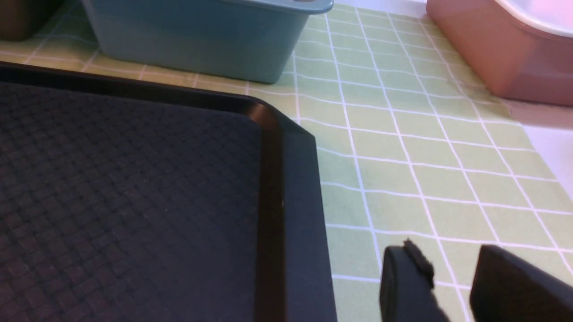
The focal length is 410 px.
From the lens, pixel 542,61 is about 38.2 cm away.
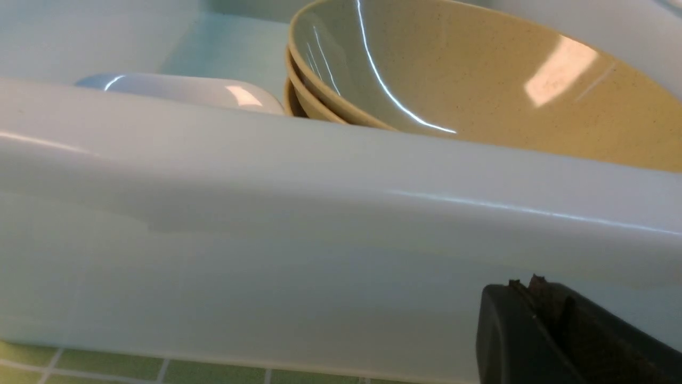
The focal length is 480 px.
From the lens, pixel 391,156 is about 13.6 cm away.
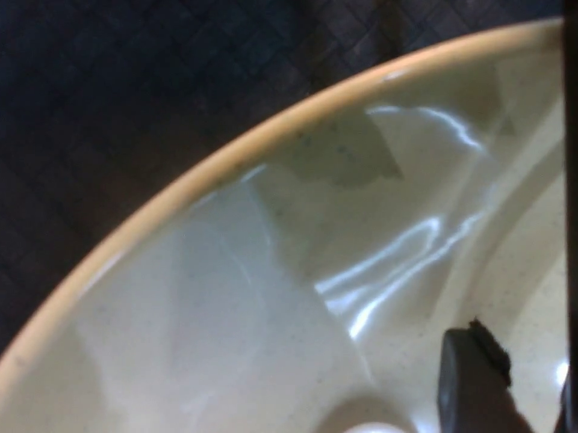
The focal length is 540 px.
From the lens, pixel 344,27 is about 15.1 cm away.
